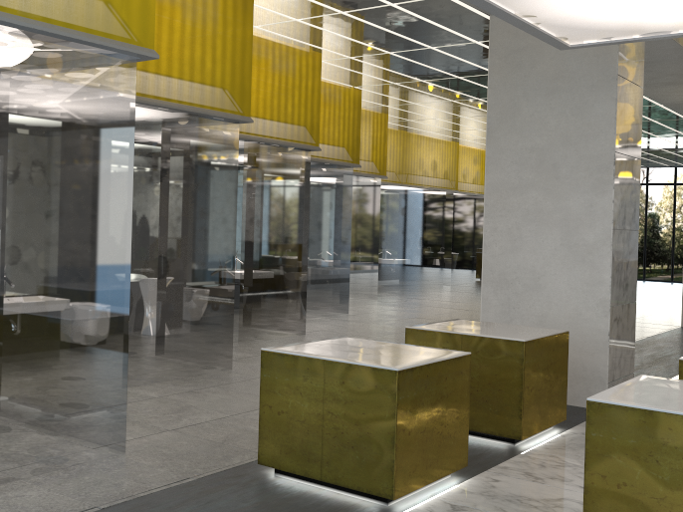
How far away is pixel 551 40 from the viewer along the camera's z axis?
29.7ft

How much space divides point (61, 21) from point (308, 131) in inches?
441

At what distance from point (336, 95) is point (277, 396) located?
605 inches

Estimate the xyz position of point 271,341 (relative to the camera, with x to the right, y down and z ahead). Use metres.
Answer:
(-1.37, 1.67, 17.08)

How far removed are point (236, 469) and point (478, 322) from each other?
14.8 feet

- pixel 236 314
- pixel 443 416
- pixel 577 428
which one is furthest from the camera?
pixel 236 314

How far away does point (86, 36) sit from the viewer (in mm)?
7193

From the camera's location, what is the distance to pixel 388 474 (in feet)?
24.1

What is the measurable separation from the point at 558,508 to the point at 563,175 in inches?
233

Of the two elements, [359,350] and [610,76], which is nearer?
[359,350]

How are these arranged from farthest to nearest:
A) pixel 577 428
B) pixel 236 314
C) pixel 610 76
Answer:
pixel 236 314, pixel 610 76, pixel 577 428

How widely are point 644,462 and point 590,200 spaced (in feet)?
21.8

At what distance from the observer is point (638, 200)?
540 inches

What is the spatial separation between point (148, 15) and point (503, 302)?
23.6ft

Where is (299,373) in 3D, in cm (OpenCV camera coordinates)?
(-38, 102, 771)

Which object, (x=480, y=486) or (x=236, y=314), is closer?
(x=480, y=486)

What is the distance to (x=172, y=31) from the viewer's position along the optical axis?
11614mm

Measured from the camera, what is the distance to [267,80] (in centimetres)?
1660

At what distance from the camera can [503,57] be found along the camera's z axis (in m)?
13.2

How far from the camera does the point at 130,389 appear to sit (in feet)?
36.6

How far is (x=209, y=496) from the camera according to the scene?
7150 millimetres

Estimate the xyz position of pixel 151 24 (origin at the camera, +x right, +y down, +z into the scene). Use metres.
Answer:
(-1.76, -2.24, 8.01)

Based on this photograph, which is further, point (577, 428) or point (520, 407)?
point (577, 428)
